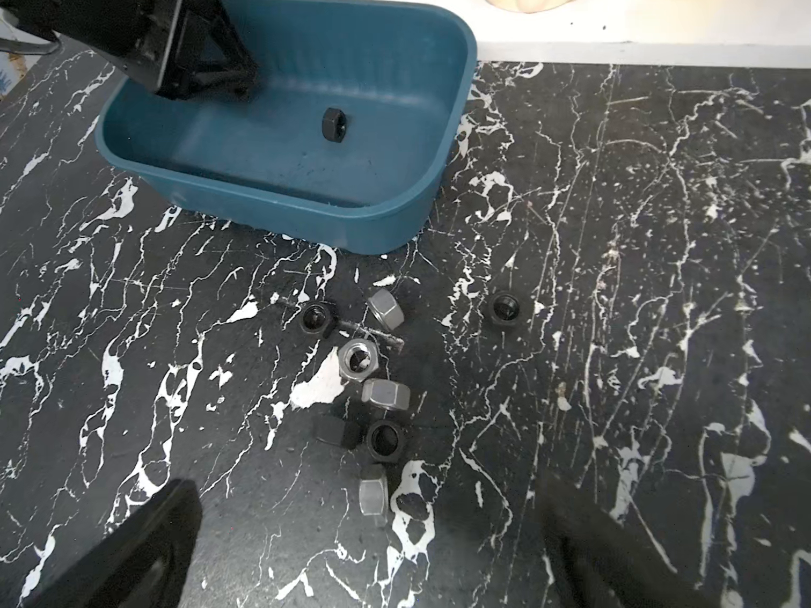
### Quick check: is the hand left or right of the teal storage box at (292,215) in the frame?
right

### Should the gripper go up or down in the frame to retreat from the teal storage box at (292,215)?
down

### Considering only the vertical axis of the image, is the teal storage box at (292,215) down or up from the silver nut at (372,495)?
up

